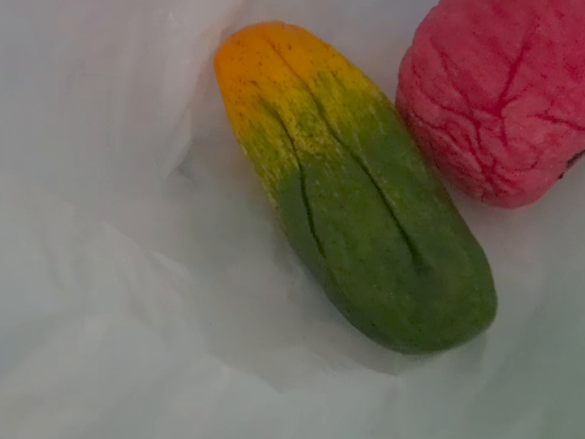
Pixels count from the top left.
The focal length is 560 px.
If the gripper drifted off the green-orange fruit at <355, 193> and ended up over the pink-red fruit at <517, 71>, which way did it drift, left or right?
right
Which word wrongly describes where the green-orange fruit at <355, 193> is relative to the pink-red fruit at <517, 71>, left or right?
right
